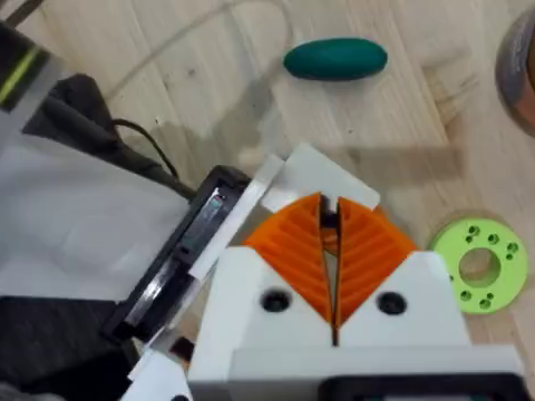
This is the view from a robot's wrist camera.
Question: What is the real-world size of the dark green vegetable @ (x=341, y=59) at its longest in inches?
Answer: Around 3.5 inches

Question: From the camera, how far is the green disc @ (x=485, y=293) in inches?
Answer: Around 14.5 inches

Question: the dark green vegetable @ (x=341, y=59) how wide
In inches, please.
Answer: Around 1.4 inches

Question: The dark green vegetable @ (x=341, y=59) and the green disc @ (x=485, y=293): distance in inches?
Answer: Around 9.6 inches

